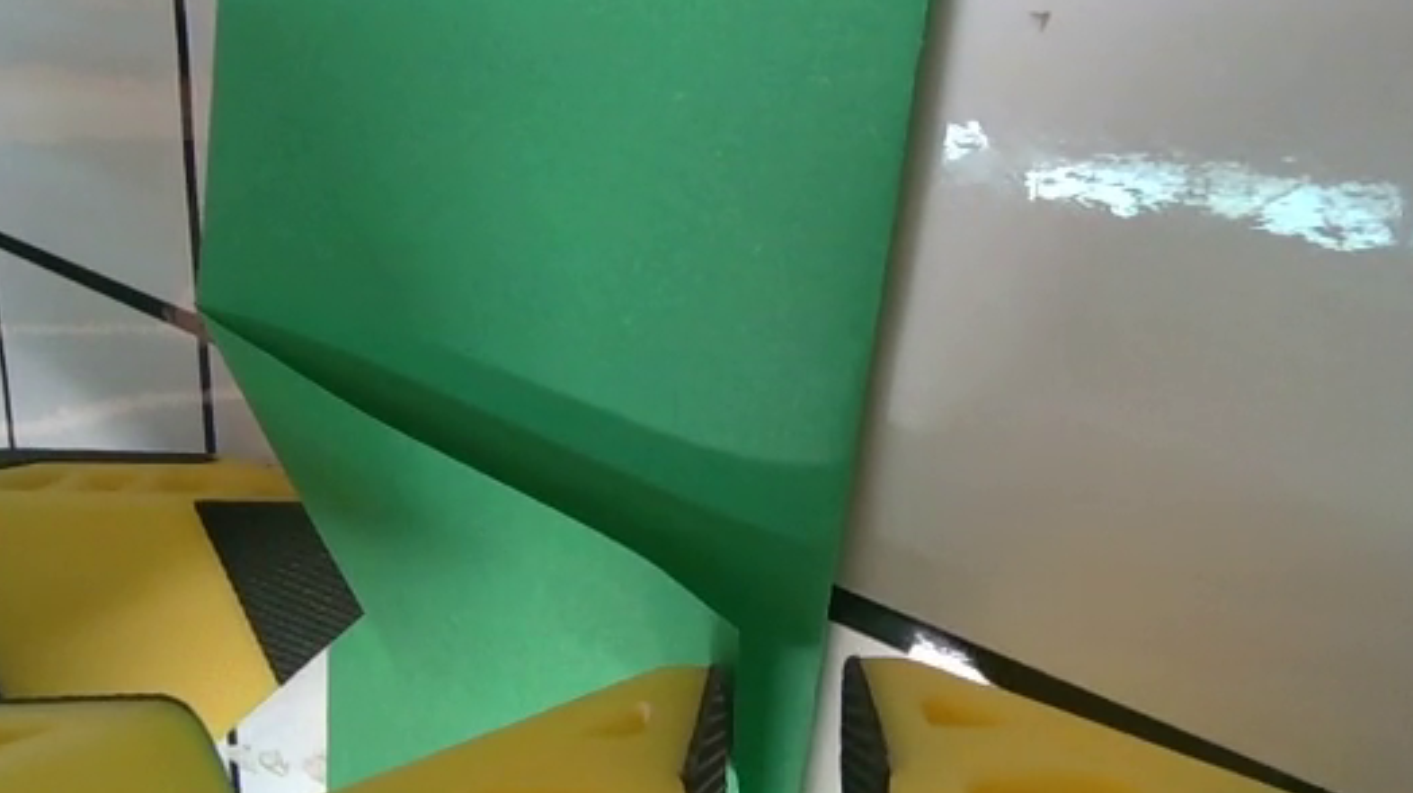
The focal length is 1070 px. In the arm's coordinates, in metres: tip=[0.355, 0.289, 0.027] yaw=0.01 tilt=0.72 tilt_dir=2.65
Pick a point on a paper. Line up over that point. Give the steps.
Paper: pixel (578, 71)
Going straight down, the gripper lands at: (879, 654)
Error right in the image: about -0.035 m
Error up in the image: about 0.058 m
Image right, in the arm's axes = (cos(yaw), sin(yaw)) = (cos(0.01), sin(0.01)) = (1.000, 0.010)
Image up, in the arm's axes = (-sin(yaw), cos(yaw)) = (-0.010, 1.000)
Move = error right * image right + error up * image up = -0.035 * (1.000, 0.010) + 0.058 * (-0.010, 1.000) = (-0.036, 0.058) m
Goal = tip + move = (0.355, 0.289) + (-0.036, 0.058) = (0.319, 0.347) m
Distance to move = sqrt((-0.036)^2 + 0.058^2) = 0.068 m
Lined up to begin with (within 0.02 m)? 0.068 >= 0.02, so no
